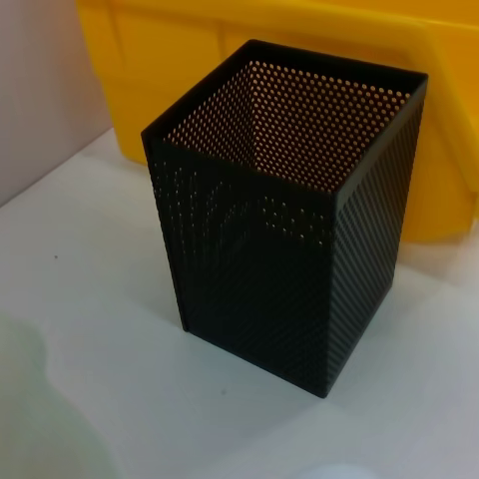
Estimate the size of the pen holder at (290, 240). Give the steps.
Physical size ≈ 13.3 cm
Edge pixels: (238, 356), (297, 49)
Size in pixels = √((297 − 238)² + (356 − 49)²) = 313 px
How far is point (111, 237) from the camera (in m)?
0.34
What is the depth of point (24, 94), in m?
0.34
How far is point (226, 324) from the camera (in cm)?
26.4
